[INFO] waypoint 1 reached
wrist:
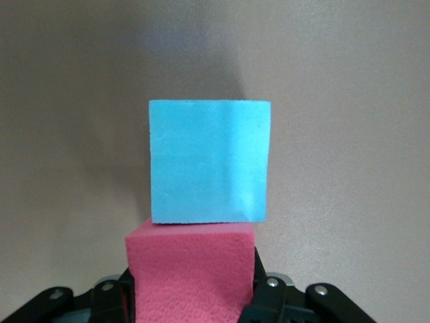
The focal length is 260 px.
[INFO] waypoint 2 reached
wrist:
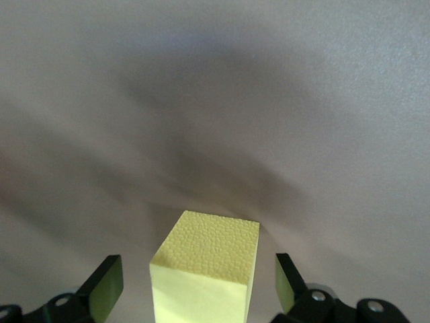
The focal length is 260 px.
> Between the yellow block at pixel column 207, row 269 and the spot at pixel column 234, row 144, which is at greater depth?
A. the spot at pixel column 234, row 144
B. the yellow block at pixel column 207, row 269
A
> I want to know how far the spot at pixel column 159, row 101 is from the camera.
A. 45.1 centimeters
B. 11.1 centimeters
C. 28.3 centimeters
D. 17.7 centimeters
D
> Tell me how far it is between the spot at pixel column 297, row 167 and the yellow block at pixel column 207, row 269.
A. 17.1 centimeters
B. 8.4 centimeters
B
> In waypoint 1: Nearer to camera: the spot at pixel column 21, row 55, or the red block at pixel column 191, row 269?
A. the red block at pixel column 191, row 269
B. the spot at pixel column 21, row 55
A
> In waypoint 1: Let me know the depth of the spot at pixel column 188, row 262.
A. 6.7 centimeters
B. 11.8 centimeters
B
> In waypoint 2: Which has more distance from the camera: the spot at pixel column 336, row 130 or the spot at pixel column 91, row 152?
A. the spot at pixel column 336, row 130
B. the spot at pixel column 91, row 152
B
